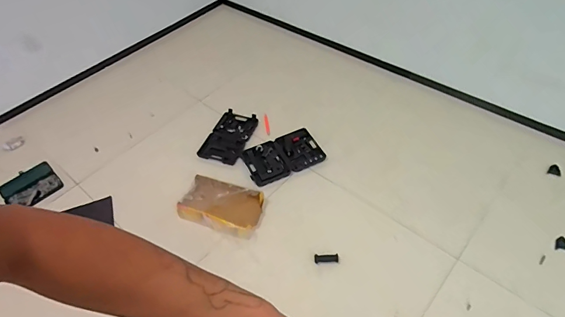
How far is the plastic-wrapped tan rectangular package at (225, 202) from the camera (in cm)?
166.4
